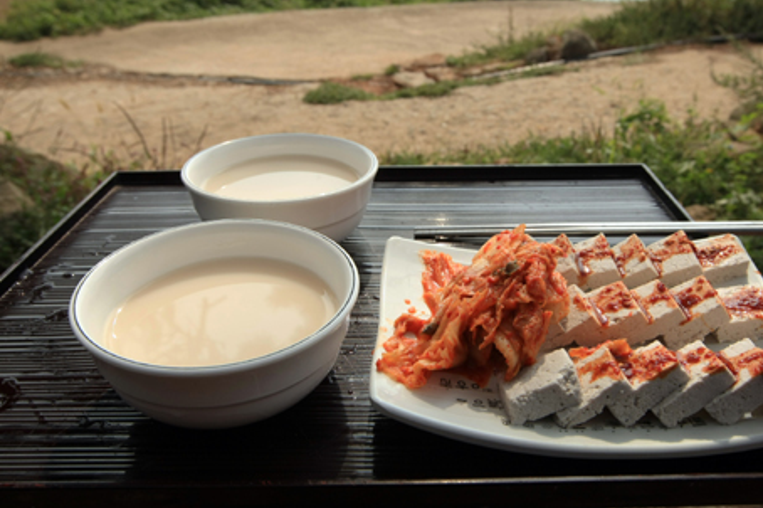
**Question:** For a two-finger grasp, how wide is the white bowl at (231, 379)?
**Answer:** 12.7 centimetres.

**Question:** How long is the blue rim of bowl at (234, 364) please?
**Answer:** 12.7 centimetres.

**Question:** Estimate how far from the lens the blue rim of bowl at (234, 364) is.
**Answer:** 31.7 centimetres.

